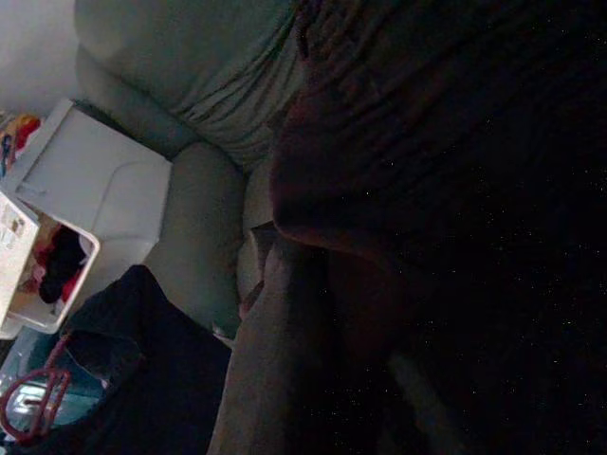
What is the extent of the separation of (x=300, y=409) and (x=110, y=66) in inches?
38.14

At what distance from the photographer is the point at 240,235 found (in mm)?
780

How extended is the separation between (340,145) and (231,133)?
0.821m

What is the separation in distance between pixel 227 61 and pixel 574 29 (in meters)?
0.801

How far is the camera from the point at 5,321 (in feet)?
2.475

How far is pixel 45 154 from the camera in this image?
702 mm

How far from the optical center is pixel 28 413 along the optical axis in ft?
1.435

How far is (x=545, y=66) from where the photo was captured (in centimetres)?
7.1

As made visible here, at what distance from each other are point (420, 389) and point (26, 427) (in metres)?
0.522

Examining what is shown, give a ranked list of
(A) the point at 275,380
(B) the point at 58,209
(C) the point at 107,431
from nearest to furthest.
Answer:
(A) the point at 275,380 < (C) the point at 107,431 < (B) the point at 58,209

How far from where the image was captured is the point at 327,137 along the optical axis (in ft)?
0.243

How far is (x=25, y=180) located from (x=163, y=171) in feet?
0.951

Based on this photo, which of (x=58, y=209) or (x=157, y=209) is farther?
(x=157, y=209)

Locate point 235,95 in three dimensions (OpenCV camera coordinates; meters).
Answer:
(-0.145, -0.283, 0.807)

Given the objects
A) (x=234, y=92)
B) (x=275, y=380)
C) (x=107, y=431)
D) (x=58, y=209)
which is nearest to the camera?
(x=275, y=380)

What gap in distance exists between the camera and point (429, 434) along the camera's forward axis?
62 mm

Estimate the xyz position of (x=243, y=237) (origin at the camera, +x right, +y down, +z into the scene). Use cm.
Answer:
(-12.4, 1.8, 77.8)

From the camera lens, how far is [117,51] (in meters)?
0.801

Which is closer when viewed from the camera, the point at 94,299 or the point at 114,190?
the point at 94,299

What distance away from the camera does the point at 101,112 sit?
93.1 centimetres

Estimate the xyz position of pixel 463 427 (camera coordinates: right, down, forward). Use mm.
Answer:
(26, 32, 61)

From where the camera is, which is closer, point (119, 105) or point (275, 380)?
point (275, 380)

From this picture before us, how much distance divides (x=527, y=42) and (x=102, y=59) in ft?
3.158
